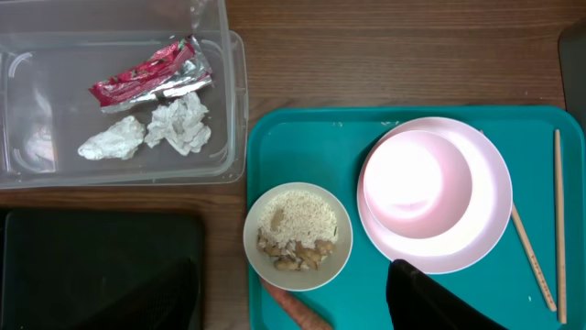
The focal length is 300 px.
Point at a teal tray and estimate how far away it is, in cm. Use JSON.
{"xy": [312, 143], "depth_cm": 37.2}
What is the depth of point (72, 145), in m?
0.370
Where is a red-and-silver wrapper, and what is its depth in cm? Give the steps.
Position in the image: (174, 73)
Edge pixels: (102, 108), (204, 56)
Span in the image = √((204 − 102)² + (108 − 56)²) = 114 px
Physical span ≈ 12.9 cm
Depth = focal length × physical span ÷ span in the image = 300 × 12.9 ÷ 114 = 33.9 cm
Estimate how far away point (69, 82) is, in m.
0.371
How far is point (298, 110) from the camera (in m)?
0.360
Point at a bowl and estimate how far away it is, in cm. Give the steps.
Position in the image: (306, 280)
Edge pixels: (298, 182), (298, 291)
Span in the image = 291 − 182 = 109 px
Physical span ≈ 12.0 cm
Depth = focal length × physical span ÷ span in the image = 300 × 12.0 ÷ 109 = 33.0 cm
